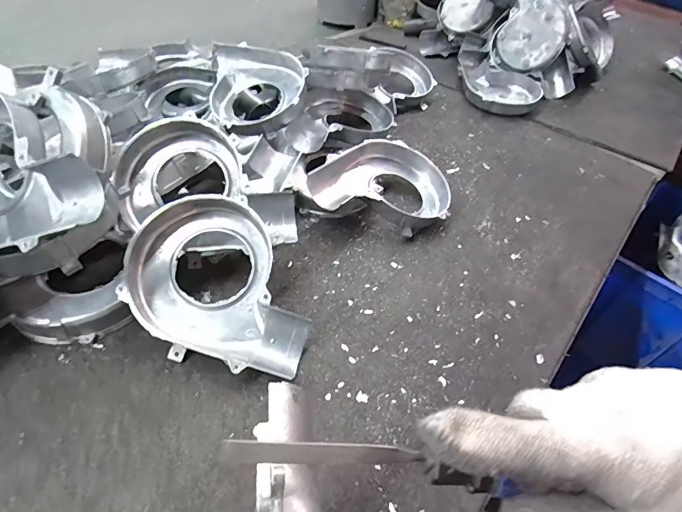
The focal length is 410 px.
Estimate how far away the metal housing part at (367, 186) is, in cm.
56.8
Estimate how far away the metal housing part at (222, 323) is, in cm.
42.0
